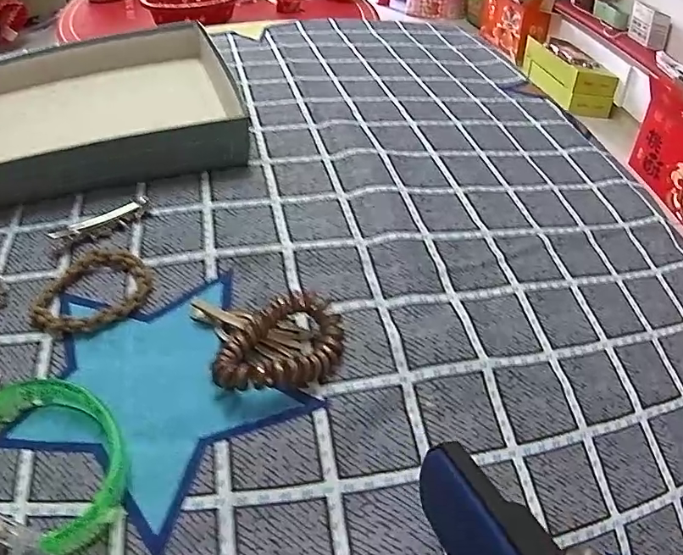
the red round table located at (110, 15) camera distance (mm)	1031
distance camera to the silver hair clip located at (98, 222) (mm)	258
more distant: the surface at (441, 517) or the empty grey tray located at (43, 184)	empty grey tray located at (43, 184)
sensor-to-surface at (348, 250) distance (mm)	276
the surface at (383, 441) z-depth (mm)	195
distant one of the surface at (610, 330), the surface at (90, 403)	surface at (610, 330)
